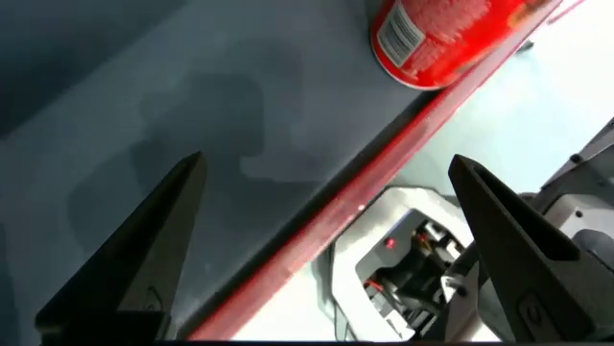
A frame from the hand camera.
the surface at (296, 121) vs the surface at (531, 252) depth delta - 10.3 cm
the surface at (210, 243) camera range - 17.0 cm
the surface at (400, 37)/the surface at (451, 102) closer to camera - the surface at (400, 37)
